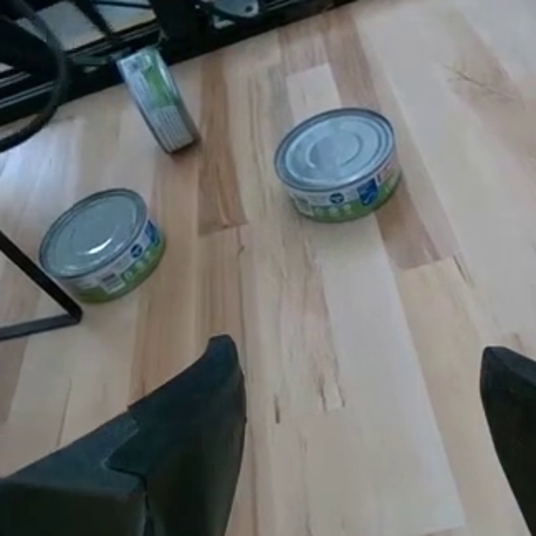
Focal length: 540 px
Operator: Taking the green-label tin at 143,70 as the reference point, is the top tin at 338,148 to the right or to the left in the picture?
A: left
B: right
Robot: B
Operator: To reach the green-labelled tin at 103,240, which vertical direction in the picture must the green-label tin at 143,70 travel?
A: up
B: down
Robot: B
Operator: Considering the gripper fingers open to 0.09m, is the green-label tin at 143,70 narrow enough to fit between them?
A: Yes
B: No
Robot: A
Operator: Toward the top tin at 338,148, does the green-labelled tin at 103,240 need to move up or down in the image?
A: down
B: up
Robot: B
